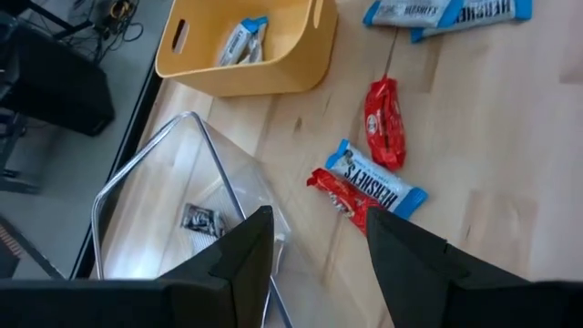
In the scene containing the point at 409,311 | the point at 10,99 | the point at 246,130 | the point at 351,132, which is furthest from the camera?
the point at 10,99

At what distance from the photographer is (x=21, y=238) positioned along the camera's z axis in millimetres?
2294

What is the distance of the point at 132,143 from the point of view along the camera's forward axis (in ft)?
1.482

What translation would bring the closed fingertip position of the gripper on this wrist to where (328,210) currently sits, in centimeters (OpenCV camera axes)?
(2.2, 2.2, 17.1)

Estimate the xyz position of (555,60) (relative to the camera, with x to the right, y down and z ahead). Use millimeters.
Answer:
(201, -82, 225)

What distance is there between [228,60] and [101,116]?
2096mm

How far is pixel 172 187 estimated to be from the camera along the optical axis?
1.296 ft

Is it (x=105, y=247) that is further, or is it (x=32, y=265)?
(x=32, y=265)

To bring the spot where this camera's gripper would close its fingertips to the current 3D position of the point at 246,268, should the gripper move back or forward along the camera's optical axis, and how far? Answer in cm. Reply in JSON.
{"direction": "back", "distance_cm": 4.2}

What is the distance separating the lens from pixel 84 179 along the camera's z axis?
208.2 centimetres

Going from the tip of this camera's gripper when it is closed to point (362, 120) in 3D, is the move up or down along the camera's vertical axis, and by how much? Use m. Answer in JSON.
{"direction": "up", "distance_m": 0.064}

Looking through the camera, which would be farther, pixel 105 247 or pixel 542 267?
pixel 105 247

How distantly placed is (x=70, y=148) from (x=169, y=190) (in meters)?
2.454

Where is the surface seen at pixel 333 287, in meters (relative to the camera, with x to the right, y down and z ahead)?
(0.035, 0.106, 0.259)

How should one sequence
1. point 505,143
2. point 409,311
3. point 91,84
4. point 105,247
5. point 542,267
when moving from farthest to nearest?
1. point 91,84
2. point 105,247
3. point 505,143
4. point 542,267
5. point 409,311

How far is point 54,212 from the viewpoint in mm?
2158

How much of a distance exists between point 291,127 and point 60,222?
2.467 meters

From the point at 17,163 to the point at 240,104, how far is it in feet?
10.828

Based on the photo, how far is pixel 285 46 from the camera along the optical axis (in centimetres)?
36.0

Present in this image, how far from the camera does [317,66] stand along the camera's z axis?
300 mm

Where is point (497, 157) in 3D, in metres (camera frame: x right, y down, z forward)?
(0.157, -0.007, 0.226)

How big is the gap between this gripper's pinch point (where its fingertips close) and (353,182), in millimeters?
160

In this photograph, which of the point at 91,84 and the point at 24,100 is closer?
the point at 24,100

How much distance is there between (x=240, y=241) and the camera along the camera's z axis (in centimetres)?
7.5

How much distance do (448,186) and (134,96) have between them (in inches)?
86.58

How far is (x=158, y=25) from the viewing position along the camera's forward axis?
2139 mm

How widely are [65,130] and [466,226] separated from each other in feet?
9.738
